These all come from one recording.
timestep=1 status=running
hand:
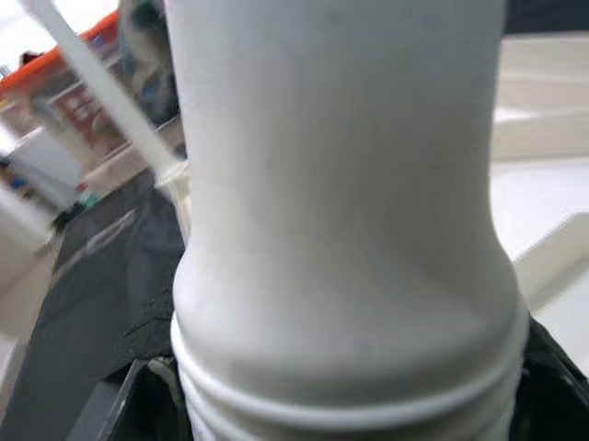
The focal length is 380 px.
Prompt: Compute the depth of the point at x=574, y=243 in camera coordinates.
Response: Approx. 18.4 cm

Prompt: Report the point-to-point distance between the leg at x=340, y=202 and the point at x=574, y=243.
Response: Approx. 18.3 cm

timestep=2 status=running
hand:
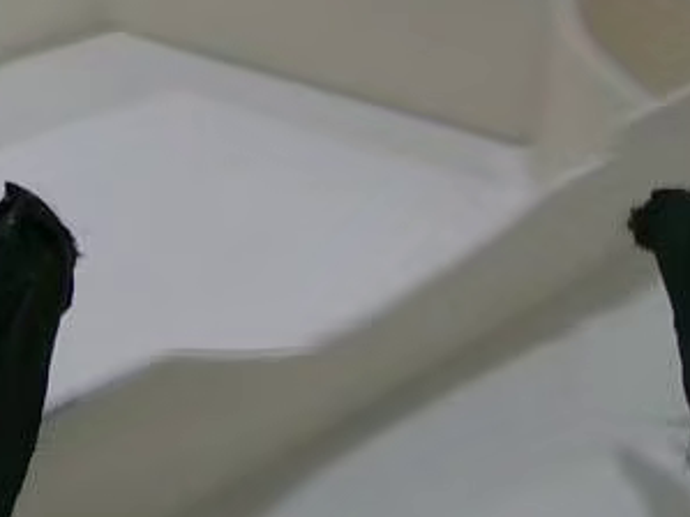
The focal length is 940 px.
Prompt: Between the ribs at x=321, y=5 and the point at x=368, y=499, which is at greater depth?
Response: The ribs at x=321, y=5

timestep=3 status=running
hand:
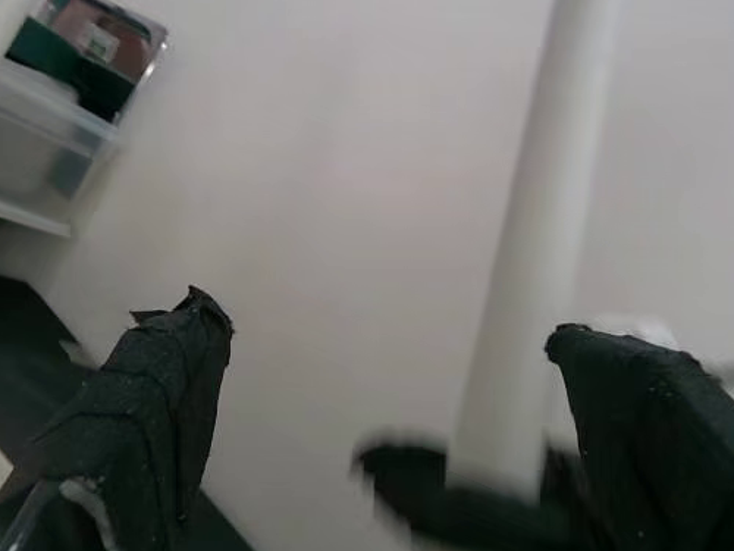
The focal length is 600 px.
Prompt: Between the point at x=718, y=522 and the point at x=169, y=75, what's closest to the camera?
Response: The point at x=718, y=522

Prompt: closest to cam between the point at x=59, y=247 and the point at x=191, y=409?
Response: The point at x=191, y=409

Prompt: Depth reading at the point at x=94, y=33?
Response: Approx. 81.2 cm

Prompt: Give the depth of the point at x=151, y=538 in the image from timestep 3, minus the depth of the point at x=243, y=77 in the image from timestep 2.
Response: -13.0 cm

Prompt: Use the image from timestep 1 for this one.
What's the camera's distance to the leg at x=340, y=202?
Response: Approx. 5.4 cm

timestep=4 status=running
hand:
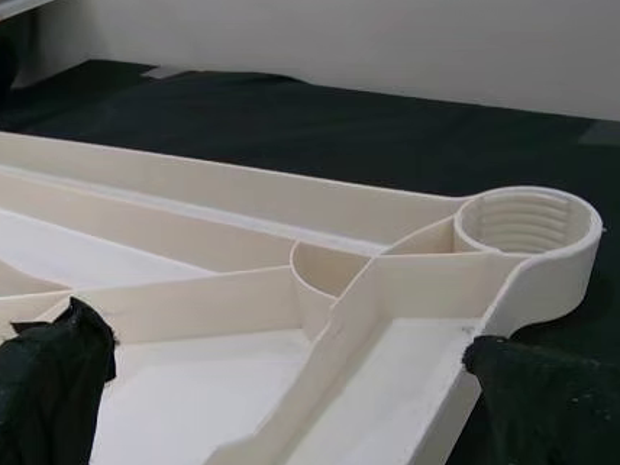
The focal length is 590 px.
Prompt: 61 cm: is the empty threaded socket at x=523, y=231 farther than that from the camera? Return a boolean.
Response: False

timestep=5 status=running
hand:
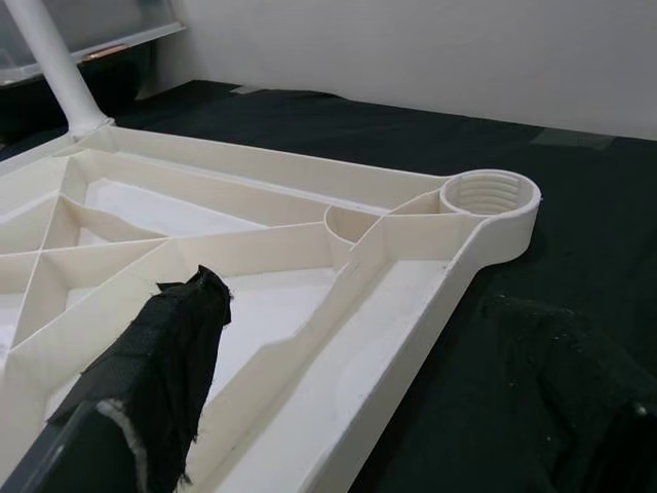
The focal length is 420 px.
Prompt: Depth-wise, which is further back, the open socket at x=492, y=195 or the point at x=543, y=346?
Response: The open socket at x=492, y=195

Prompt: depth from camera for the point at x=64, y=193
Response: Approx. 37.4 cm

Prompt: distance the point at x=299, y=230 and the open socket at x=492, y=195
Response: Approx. 12.3 cm

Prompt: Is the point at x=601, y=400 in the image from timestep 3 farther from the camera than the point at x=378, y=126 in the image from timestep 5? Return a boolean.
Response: False

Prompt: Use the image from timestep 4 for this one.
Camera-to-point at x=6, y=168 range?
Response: Approx. 46.4 cm

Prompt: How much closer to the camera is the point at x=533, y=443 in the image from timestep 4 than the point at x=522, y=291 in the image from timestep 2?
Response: 6.5 cm

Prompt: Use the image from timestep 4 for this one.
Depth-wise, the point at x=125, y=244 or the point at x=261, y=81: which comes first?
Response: The point at x=125, y=244

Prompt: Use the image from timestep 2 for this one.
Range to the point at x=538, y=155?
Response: Approx. 18.2 cm

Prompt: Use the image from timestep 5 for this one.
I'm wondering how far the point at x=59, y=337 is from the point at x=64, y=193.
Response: Approx. 19.6 cm

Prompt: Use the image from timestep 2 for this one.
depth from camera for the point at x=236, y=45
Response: Approx. 20.2 cm

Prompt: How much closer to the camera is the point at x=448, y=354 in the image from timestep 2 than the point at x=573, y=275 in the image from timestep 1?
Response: 3.2 cm

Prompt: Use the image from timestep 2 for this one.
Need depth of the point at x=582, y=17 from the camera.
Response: Approx. 17.9 cm

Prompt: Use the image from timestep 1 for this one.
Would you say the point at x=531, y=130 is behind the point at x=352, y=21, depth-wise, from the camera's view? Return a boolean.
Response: True

